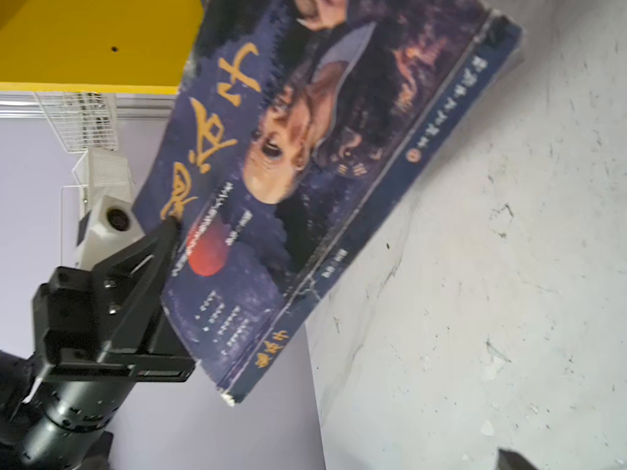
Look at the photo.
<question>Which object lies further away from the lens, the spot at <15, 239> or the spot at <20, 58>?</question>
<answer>The spot at <15, 239>.</answer>
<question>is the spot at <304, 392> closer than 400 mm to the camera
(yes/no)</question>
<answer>No.</answer>
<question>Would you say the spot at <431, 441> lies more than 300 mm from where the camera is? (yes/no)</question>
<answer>Yes.</answer>
